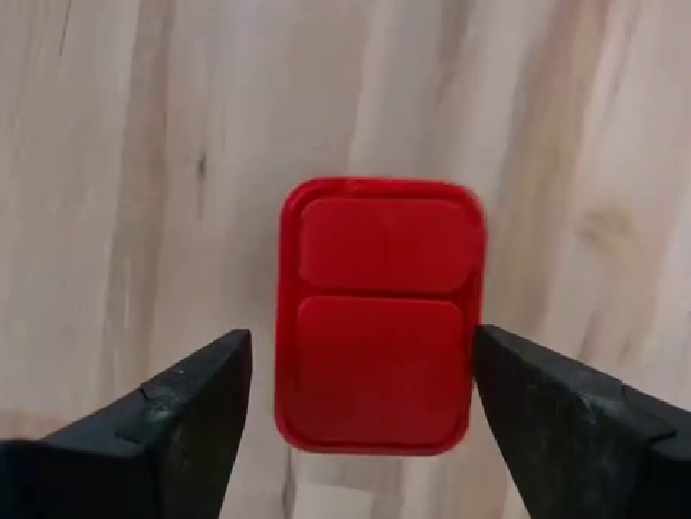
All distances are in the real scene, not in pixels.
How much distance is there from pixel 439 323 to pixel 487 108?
0.111 m

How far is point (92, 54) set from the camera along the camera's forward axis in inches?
6.62

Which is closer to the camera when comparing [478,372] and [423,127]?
[478,372]

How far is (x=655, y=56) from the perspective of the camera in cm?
18.8

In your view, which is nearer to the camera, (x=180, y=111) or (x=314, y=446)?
(x=314, y=446)

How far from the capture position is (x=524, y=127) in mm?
186

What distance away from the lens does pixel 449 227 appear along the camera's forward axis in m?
0.105

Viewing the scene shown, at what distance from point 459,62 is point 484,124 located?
0.083 ft

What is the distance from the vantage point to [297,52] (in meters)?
0.175

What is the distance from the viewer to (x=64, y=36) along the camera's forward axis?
0.167 metres

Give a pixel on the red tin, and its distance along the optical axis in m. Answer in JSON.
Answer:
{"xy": [379, 313], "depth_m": 0.105}

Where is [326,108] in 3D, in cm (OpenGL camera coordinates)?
(-0.8, 5.7, -17.8)

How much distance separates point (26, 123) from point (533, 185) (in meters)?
0.198

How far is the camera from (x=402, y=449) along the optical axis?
0.110 m

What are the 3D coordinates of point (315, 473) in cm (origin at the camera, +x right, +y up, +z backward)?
(-1.3, -9.0, -19.5)

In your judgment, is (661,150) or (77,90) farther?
(661,150)

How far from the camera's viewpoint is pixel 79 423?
6.0 centimetres

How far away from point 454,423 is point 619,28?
6.59 inches
